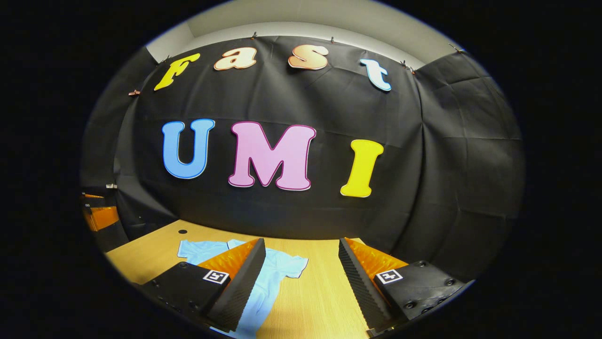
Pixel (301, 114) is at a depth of 60.0 cm.
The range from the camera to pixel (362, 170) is 64.8 cm.
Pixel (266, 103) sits 57.5 cm from the camera.
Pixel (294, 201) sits 65.3 cm from the camera.
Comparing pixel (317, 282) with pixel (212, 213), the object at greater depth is pixel (212, 213).
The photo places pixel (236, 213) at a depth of 65.2 cm.
